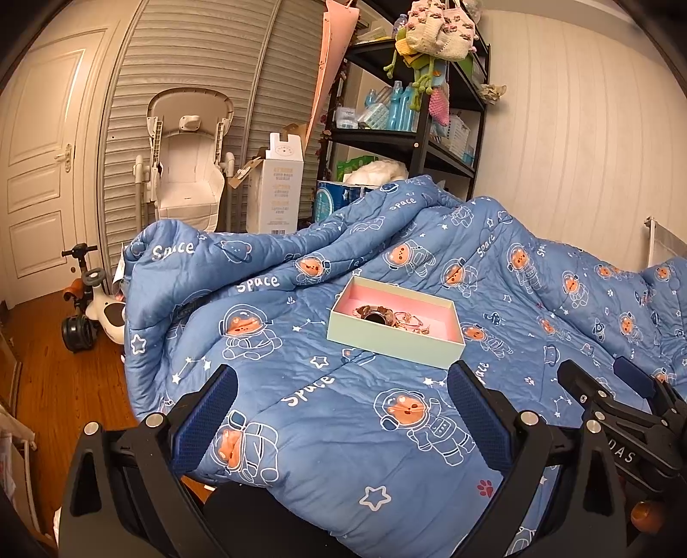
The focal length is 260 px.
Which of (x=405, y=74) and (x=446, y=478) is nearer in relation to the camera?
(x=446, y=478)

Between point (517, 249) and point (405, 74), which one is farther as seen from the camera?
point (405, 74)

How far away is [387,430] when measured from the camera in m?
0.243

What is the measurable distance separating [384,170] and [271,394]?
0.879m

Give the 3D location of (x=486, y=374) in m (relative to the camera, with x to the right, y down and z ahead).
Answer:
(0.222, 0.133, 0.350)

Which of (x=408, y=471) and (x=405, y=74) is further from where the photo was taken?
(x=405, y=74)

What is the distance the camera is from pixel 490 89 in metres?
0.975

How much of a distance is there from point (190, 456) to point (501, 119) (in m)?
1.802

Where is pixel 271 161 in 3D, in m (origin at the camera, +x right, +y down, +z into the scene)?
(-0.192, -0.341, 0.628)

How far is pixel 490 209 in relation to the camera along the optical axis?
58.3 centimetres

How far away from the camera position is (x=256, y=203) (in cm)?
71.7

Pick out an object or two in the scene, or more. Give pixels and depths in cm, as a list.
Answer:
- white baby chair (187, 171): 111.7 cm
- tall white carton (279, 185): 67.1 cm

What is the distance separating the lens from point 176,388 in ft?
0.877

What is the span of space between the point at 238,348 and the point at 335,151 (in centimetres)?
203.7

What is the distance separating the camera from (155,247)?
0.315 m

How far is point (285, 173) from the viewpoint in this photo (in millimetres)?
663

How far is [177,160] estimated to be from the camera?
1.048 metres

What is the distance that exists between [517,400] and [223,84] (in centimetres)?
177.5
